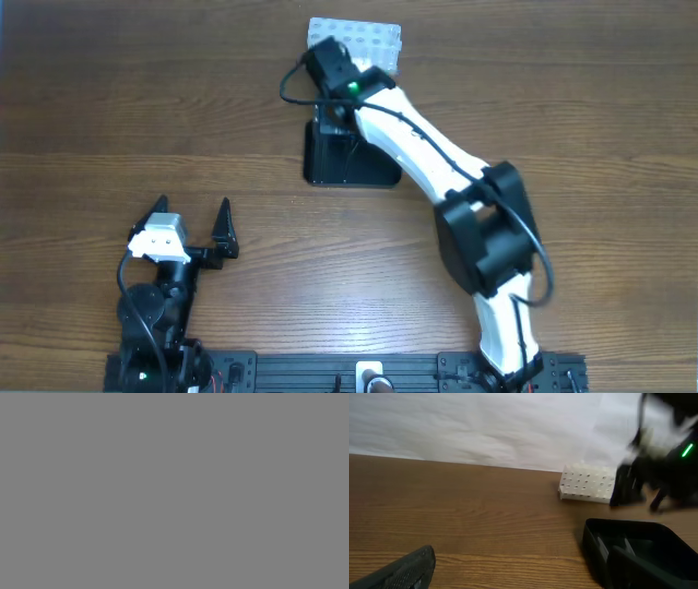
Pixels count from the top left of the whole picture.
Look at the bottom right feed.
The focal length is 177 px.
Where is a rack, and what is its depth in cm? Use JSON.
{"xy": [589, 483], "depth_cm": 47.5}
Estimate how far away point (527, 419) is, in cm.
56.3
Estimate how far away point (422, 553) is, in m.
0.086
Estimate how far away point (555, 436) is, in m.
0.593
